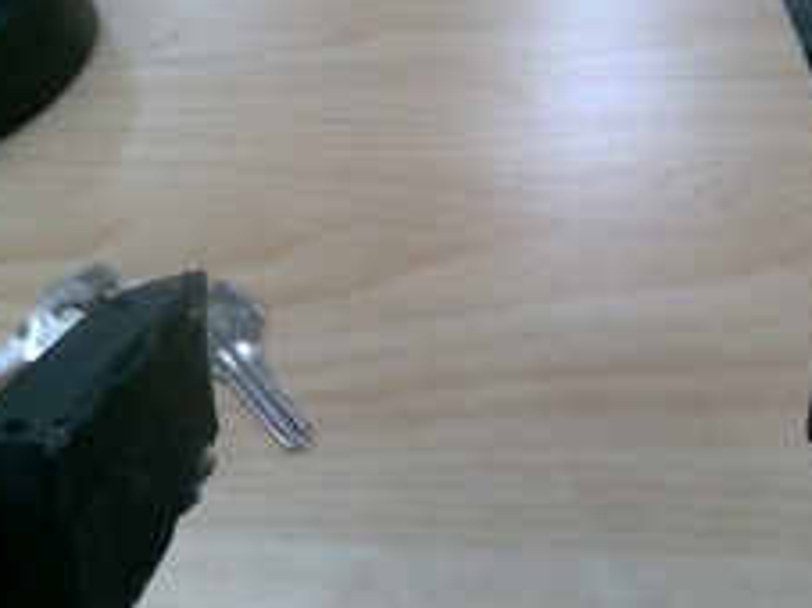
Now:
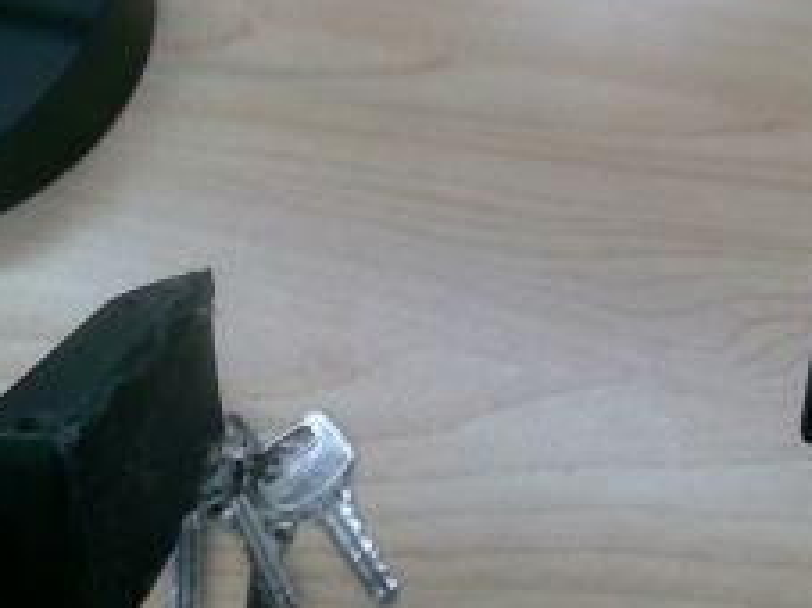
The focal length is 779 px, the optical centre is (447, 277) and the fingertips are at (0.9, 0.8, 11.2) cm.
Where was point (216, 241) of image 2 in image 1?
[137, 174]
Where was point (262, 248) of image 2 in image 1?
[181, 174]
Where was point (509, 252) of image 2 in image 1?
[423, 150]
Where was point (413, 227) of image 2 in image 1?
[328, 143]
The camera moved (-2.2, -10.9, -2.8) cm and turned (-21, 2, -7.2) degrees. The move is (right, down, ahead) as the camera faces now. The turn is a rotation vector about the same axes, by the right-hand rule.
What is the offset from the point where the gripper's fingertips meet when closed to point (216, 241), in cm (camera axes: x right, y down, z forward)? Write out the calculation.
Same point in image 1: (137, 174)
Lens distortion: small
Corrected for the turn = (137, 174) rotated by (21, -2, 7.2) degrees = (96, -199)
Disparity in y = -199 - 241 = -440 px
Pixels from centre = -199 - 277 = -476 px
Depth = (focal length · move down - pixels from centre · move ahead) / disparity = (779 · (-10.9) - (-476) · (-2.8)) / (-440) = (-8491.1 - 1332.8) / (-440) = -9823.9 / (-440) = 22.3 cm
Right of the camera = (x - centre x) · depth / focal length = (216 - 447) · 22.3 / 779 = -6.6 cm
Down from the camera = (y - centre y) · depth / focal length = (241 - 277) · 22.3 / 779 = -1.0 cm
From the fingertips = (right, down, depth) - fingertips = (-6.6, -1.0, 22.3) - (0.9, 0.8, 11.2) = (-7.5, -1.8, 11.1) cm
If I closed now, would that point be between the fingertips? no
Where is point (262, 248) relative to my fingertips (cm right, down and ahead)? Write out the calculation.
Same point in image 1: (181, 174)
Lens distortion: small
Corrected for the turn = (181, 174) rotated by (21, -2, 7.2) degrees = (148, -192)
Disparity in y = -192 - 248 = -440 px
Pixels from centre = -192 - 277 = -469 px
Depth = (focal length · move down - pixels from centre · move ahead) / disparity = (779 · (-10.9) - (-469) · (-2.8)) / (-440) = (-8491.1 - 1313.2) / (-440) = -9804.3 / (-440) = 22.3 cm
Right of the camera = (x - centre x) · depth / focal length = (262 - 447) · 22.3 / 779 = -5.3 cm
Down from the camera = (y - centre y) · depth / focal length = (248 - 277) · 22.3 / 779 = -0.8 cm
From the fingertips = (right, down, depth) - fingertips = (-5.3, -0.8, 22.3) - (0.9, 0.8, 11.2) = (-6.2, -1.6, 11.1) cm
If I closed now, would that point be between the fingertips? no
